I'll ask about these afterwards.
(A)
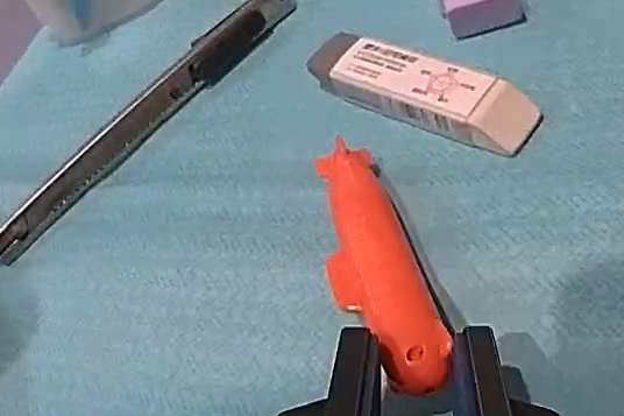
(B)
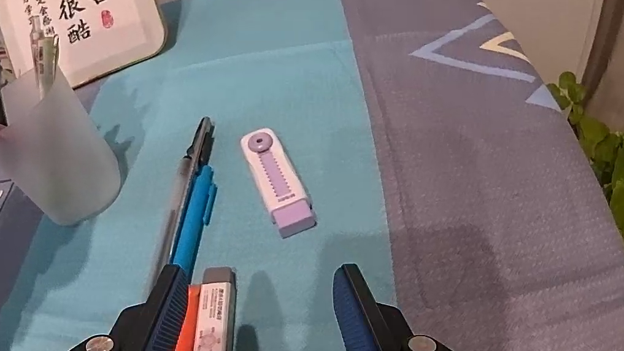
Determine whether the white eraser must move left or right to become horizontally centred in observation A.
left

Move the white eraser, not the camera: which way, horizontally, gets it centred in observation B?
right

